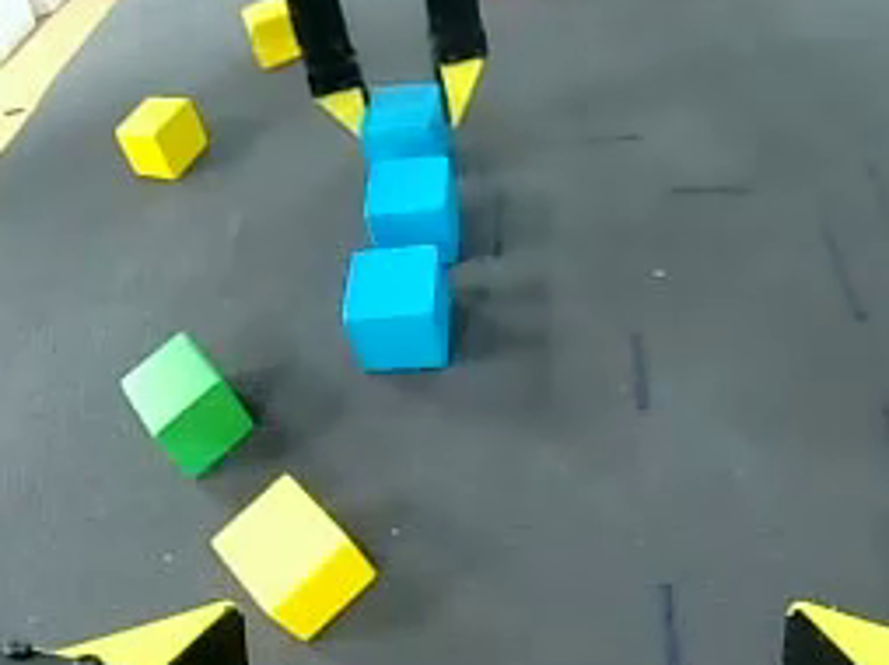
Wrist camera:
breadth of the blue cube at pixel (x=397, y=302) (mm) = 34
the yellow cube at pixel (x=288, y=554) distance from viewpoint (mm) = 183
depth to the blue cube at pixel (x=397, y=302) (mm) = 231
